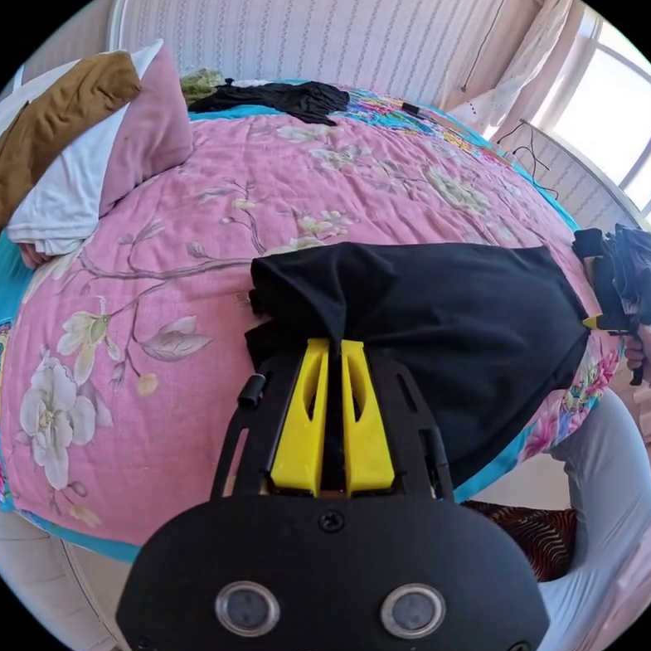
1. Estimate how far from the lens the spot at pixel <139, 253> is.
[A] 0.63 m
[B] 0.13 m
[C] 0.37 m
[D] 0.22 m
[D] 0.22 m
2. distance from camera to the spot at pixel <133, 348>?
[A] 0.08 m
[B] 0.17 m
[B] 0.17 m
3. what is distance between the spot at pixel <223, 427> and the spot at pixel <264, 171>
[A] 0.13 m
[B] 0.18 m
[C] 0.26 m
[D] 0.37 m
[D] 0.37 m
4. distance from the spot at pixel <182, 270> to the spot at pixel <189, 326>?
[A] 0.04 m
[B] 0.06 m
[C] 0.11 m
[D] 0.19 m
[B] 0.06 m
5. For this image, determine the depth of the spot at pixel <189, 326>.
[A] 0.72 m
[B] 0.10 m
[C] 0.19 m
[D] 0.37 m
[C] 0.19 m
6. I need to know: is the spot at pixel <264, 171> nearer the camera than the spot at pixel <147, 429> is?
[A] Yes
[B] No
[B] No
